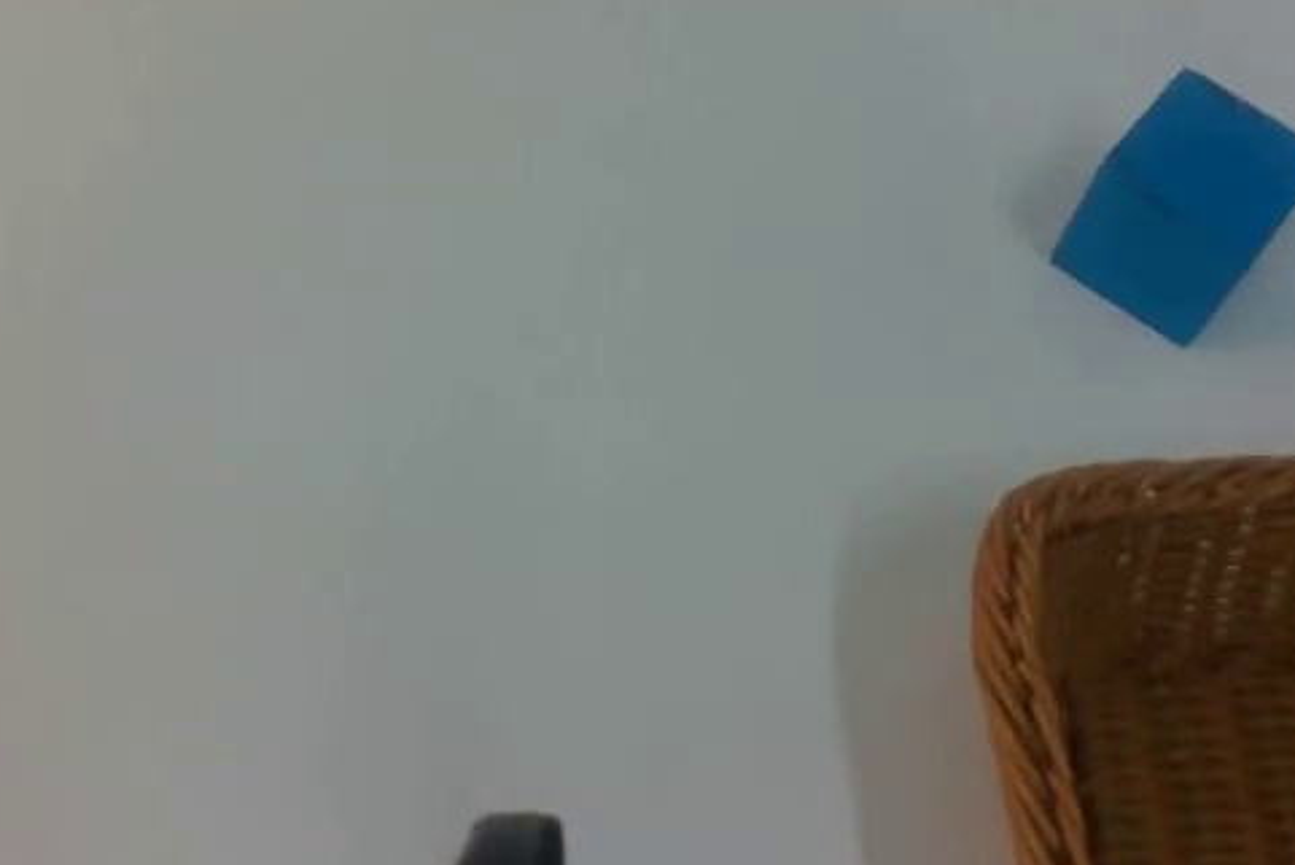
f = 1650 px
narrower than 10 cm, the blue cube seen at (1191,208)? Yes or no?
Yes.
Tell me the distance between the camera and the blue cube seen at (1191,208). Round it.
46 cm.
